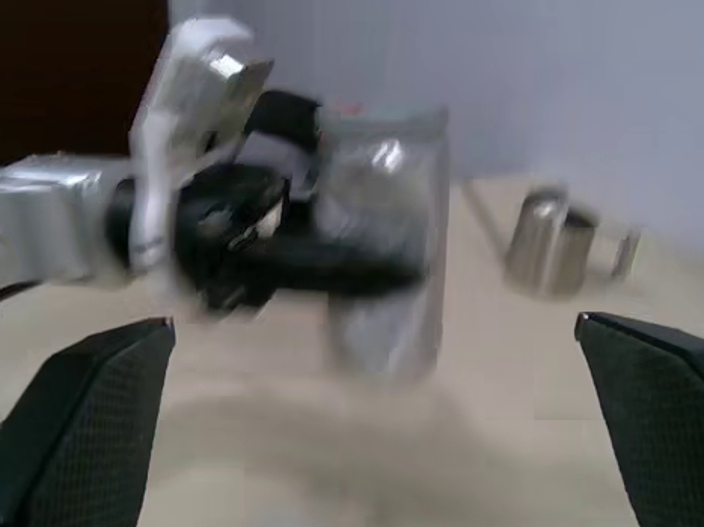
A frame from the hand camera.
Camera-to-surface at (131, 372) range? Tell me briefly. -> Roughly 0.081 m.
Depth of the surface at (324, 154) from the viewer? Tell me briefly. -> I'd estimate 0.249 m.
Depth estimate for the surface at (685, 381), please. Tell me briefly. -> 0.075 m from the camera.
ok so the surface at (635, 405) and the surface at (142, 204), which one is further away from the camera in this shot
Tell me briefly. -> The surface at (142, 204), I'd say.
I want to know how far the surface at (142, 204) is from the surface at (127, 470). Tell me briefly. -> Around 0.181 m, point to point.
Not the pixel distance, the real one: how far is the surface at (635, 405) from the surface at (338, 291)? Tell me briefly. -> Best guess: 0.157 m.
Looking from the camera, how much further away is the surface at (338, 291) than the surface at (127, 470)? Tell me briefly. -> Estimated 0.159 m.
